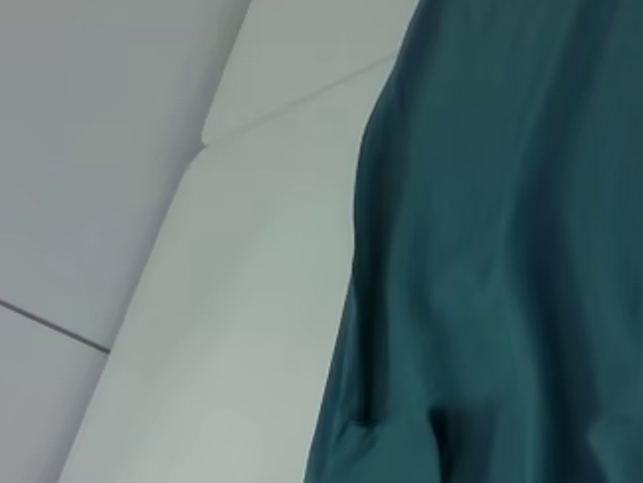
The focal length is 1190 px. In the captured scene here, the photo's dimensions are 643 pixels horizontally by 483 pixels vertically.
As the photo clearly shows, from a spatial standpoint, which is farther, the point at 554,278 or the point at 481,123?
the point at 481,123

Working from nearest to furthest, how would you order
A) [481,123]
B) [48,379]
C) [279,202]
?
[481,123] < [279,202] < [48,379]

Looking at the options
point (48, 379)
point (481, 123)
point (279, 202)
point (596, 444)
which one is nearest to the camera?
point (596, 444)

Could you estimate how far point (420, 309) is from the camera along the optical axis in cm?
56.1

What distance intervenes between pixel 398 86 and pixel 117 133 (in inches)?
15.65

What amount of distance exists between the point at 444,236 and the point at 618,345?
0.494ft

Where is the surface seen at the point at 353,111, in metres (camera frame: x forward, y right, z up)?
(0.748, 0.020, 0.081)

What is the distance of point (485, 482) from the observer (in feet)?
1.529

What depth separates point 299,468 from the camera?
603mm

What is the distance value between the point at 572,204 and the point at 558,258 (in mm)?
25

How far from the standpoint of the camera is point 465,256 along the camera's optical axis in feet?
1.798

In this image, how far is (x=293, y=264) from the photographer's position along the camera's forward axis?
0.723 m

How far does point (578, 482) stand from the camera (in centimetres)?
41.3

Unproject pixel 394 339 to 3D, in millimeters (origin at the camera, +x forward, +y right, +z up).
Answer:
(568, 35, -46)

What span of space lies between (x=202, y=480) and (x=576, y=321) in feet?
1.016

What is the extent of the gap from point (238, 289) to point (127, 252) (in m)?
0.243

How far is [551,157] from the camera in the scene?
52.0 cm

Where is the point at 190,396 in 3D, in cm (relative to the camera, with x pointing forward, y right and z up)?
(77.5, -8.5, -10.1)

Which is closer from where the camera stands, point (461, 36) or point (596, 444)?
point (596, 444)

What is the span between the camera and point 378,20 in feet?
2.554

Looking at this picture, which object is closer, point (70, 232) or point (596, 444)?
point (596, 444)

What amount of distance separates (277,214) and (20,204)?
0.921 ft

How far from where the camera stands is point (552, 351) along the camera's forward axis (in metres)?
0.457
